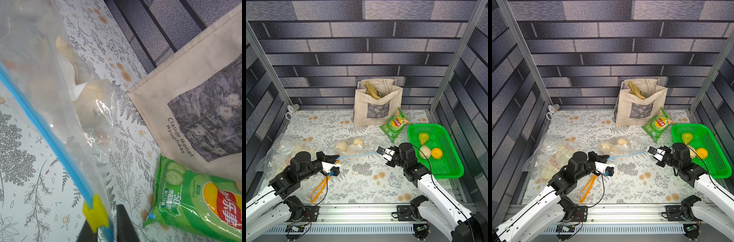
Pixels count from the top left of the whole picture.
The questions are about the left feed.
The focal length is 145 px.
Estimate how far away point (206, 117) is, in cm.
29.9
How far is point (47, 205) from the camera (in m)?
0.217
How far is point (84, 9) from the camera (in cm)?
53.2
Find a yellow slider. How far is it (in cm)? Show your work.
Location: (96, 211)
Opposite edges: (86, 218), (105, 209)
Span in pixels = √((105 - 86)² + (218 - 209)²) = 21 px
True span ≈ 1.1 cm
Depth = focal length · true span / span in pixels = 145 · 1.1 / 21 = 7.6 cm
